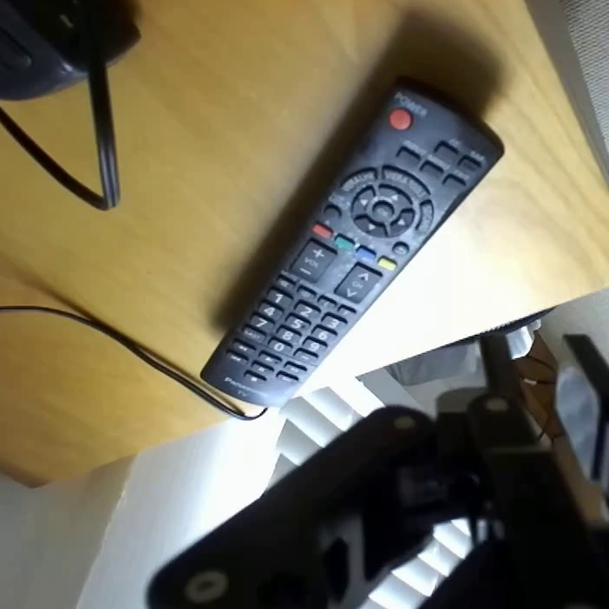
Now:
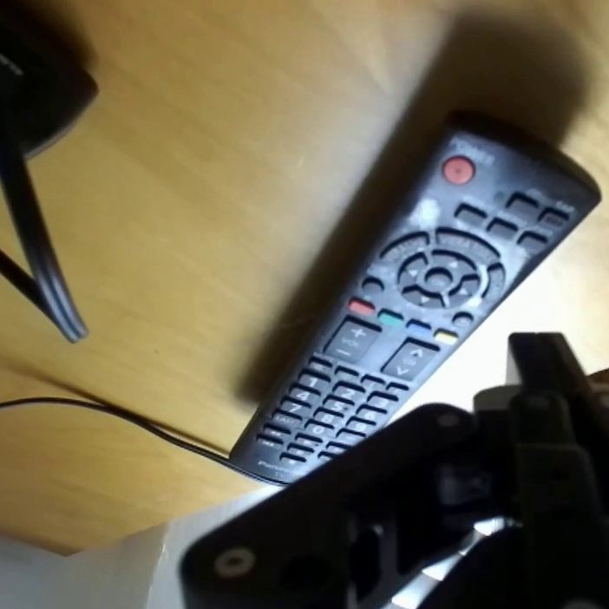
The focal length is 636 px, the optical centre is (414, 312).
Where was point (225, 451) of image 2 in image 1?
[195, 376]
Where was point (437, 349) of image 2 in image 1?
[380, 274]
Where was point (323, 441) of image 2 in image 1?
[282, 359]
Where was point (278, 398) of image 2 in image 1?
[247, 314]
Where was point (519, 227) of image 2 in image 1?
[444, 170]
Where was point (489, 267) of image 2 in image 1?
[421, 202]
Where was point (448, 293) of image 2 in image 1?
[390, 223]
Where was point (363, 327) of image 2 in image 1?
[323, 248]
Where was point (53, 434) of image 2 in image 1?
[46, 350]
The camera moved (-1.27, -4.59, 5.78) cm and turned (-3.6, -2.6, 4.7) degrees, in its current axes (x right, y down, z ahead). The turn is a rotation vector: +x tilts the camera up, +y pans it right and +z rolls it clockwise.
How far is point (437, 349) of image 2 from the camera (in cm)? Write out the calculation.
Match in image 1: (380, 274)
Lens distortion: small
Without the rotation = (380, 274) rotated by (3.6, 2.6, -4.7) degrees = (404, 236)
Disparity in y = 236 - 349 = -113 px
Pixels from centre = 236 - 312 = -76 px
Depth = (focal length · move down - pixels from centre · move ahead) / disparity = (636 · (-4.59) - (-76) · 5.78) / (-113) = (-2919.24 - (-439.28)) / (-113) = -2479.96 / (-113) = 21.9 cm
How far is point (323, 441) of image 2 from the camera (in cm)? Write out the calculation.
Match in image 1: (282, 359)
Lens distortion: small
Without the rotation = (282, 359) rotated by (3.6, 2.6, -4.7) degrees = (315, 328)
Disparity in y = 328 - 441 = -113 px
Pixels from centre = 328 - 312 = 16 px
Depth = (focal length · move down - pixels from centre · move ahead) / disparity = (636 · (-4.59) - 16 · 5.78) / (-113) = (-2919.24 - 92.48) / (-113) = -3011.72 / (-113) = 26.7 cm
